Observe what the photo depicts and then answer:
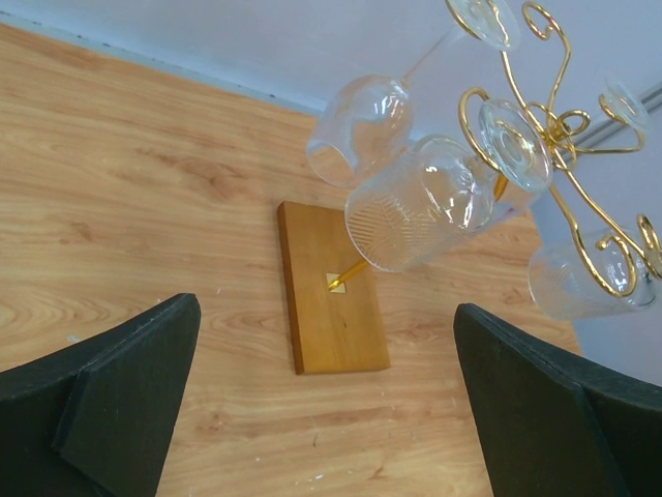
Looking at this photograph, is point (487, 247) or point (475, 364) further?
point (487, 247)

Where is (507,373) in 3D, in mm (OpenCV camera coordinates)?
(42, 30, 106)

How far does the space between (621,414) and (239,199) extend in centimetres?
51.3

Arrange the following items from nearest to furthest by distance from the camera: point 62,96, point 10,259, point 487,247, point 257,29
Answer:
point 10,259 < point 62,96 < point 257,29 < point 487,247

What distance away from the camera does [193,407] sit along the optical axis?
1.364 feet

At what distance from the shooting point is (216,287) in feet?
1.576

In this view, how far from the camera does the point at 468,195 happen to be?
0.823ft

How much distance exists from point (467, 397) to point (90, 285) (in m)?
0.487

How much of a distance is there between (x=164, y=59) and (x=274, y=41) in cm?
14.7

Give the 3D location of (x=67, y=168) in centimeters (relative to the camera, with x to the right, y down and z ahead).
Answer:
(-26.7, -8.1, 44.7)

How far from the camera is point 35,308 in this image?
380mm

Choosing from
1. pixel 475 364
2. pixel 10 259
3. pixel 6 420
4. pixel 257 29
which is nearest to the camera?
pixel 6 420

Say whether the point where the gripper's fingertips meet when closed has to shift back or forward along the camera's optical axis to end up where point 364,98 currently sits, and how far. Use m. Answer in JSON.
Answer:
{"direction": "forward", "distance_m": 0.161}

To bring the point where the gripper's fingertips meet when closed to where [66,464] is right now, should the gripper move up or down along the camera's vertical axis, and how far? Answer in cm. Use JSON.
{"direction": "down", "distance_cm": 1.7}

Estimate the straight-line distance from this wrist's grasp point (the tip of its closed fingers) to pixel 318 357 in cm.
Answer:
35.3

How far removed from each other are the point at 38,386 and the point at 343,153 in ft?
0.883

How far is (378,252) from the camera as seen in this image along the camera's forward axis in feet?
0.964

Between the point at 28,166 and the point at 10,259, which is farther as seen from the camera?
the point at 28,166

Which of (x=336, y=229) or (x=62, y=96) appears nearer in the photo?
(x=62, y=96)

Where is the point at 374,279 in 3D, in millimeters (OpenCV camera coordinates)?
(60, 42, 611)

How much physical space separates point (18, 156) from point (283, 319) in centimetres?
31.3

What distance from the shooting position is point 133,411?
0.331 feet

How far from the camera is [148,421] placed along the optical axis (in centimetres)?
10.9

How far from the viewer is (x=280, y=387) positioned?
1.545 feet

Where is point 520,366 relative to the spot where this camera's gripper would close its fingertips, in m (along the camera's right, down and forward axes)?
(0.044, 0.006, -0.051)

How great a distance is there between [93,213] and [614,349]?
880mm

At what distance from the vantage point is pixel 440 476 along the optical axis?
0.531 m
